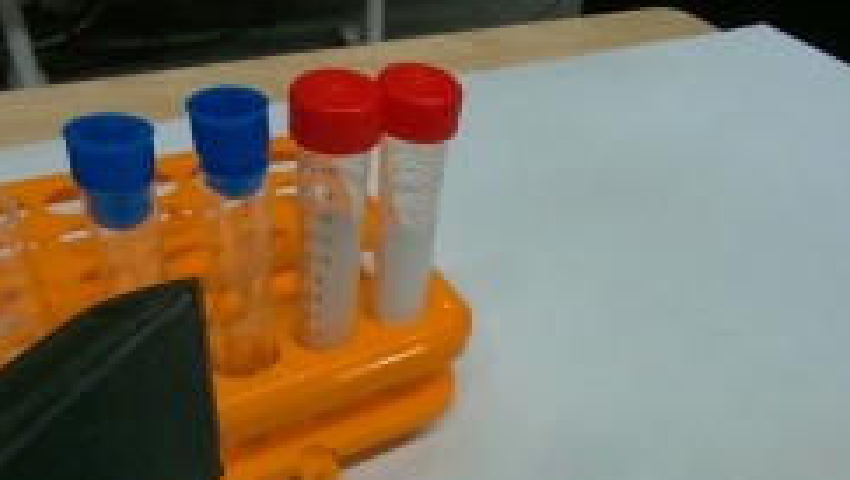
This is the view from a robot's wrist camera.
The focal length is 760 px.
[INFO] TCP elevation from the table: 123 millimetres
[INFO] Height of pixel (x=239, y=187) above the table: 103 millimetres
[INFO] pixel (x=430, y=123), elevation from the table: 113 millimetres
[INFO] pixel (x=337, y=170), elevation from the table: 105 millimetres
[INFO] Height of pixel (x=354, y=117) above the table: 118 millimetres
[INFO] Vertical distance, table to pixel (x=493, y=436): 0 millimetres
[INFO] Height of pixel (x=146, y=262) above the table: 86 millimetres
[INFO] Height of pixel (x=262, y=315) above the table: 61 millimetres
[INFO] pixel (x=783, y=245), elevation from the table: 0 millimetres
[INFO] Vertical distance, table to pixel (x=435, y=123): 113 millimetres
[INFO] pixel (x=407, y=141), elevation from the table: 108 millimetres
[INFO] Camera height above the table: 198 millimetres
